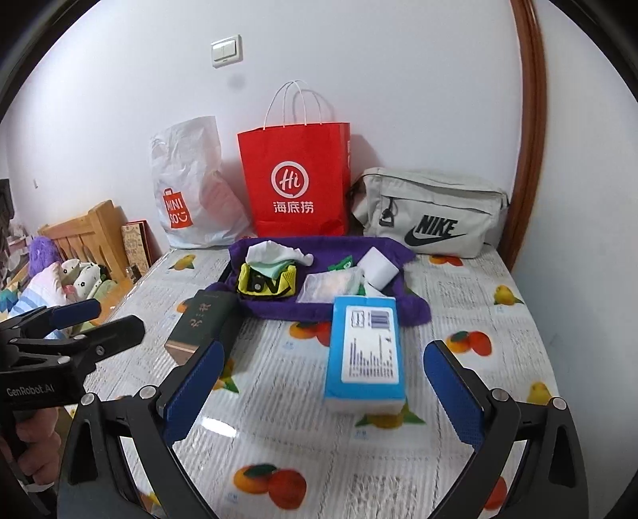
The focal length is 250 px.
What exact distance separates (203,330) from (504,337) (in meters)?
0.475

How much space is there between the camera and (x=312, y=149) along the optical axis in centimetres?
45.6

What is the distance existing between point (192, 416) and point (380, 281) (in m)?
0.363

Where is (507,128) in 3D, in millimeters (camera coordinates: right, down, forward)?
(484, -376, 429)

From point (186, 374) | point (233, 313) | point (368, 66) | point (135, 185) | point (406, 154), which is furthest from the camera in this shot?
point (135, 185)

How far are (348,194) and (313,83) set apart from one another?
297 mm

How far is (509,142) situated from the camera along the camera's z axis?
0.450 metres

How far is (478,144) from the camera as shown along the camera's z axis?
0.482 m

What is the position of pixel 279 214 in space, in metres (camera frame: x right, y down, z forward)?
(-0.105, -0.134, 0.561)

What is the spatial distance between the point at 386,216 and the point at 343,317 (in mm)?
282

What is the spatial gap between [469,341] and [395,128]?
0.494 meters

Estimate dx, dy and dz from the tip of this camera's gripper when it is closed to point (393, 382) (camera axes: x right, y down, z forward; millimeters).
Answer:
(75, 84, 112)

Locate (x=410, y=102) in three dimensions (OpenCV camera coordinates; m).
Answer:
(0.205, -0.403, 0.460)

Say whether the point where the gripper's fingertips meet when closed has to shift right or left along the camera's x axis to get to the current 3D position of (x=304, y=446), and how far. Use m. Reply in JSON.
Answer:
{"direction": "left", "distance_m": 0.025}

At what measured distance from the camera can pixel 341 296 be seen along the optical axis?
0.349 metres

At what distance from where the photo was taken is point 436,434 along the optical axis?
22.8cm

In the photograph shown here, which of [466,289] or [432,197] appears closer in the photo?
[466,289]

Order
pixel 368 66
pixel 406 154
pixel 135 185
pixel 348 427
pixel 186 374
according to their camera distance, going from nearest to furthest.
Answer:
pixel 186 374, pixel 348 427, pixel 368 66, pixel 406 154, pixel 135 185

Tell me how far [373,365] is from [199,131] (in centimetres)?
53.7

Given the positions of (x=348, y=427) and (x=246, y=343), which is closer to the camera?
(x=348, y=427)

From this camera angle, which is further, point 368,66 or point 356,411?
point 368,66

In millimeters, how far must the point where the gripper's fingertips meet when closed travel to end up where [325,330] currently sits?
253

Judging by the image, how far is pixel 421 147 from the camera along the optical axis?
52.2 centimetres

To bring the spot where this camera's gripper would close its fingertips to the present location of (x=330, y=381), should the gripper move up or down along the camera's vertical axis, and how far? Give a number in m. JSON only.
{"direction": "down", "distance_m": 0.083}

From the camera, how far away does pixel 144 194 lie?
2.299 ft

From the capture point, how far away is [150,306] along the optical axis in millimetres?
423

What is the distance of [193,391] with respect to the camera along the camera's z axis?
7.7cm
